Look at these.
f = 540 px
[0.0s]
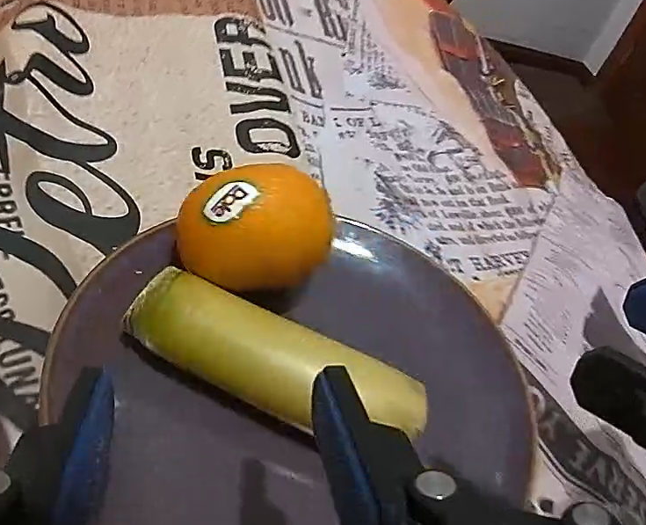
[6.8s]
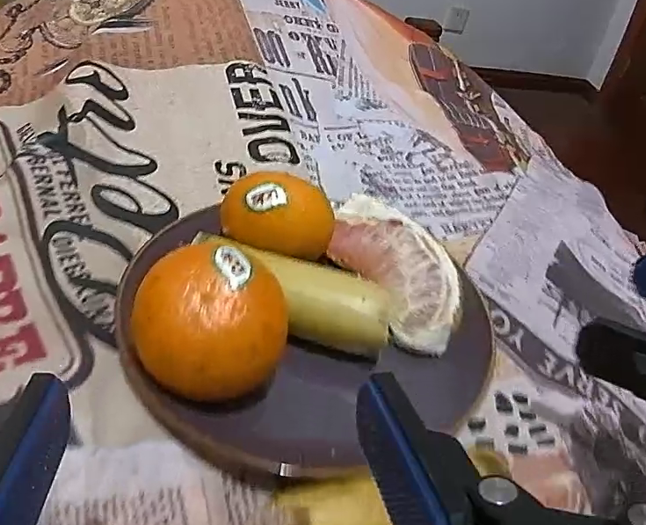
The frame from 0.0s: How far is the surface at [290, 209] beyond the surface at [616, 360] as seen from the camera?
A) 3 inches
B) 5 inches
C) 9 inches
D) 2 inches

A)

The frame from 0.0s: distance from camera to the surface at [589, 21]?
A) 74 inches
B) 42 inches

A)

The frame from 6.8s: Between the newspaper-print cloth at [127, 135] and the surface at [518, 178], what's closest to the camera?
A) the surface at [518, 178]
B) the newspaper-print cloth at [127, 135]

B)

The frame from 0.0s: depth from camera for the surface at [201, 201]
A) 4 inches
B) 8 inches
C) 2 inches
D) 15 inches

B)

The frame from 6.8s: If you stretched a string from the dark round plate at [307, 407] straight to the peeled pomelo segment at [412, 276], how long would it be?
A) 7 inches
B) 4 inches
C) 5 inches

B)

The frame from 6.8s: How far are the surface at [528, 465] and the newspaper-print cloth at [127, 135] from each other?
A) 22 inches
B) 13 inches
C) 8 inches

B)

